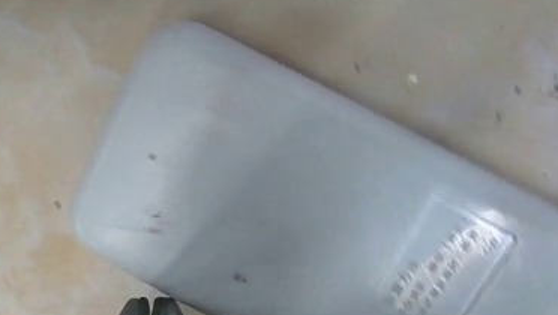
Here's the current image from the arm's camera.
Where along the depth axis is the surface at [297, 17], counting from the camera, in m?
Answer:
~0.145 m
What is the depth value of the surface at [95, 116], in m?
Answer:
~0.148 m
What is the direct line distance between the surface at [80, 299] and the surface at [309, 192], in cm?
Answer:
~6.3 cm
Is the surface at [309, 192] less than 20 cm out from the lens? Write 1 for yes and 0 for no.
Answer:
1
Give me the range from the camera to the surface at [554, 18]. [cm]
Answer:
~14.4 cm
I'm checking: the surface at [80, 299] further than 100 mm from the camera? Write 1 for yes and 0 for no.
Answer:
1
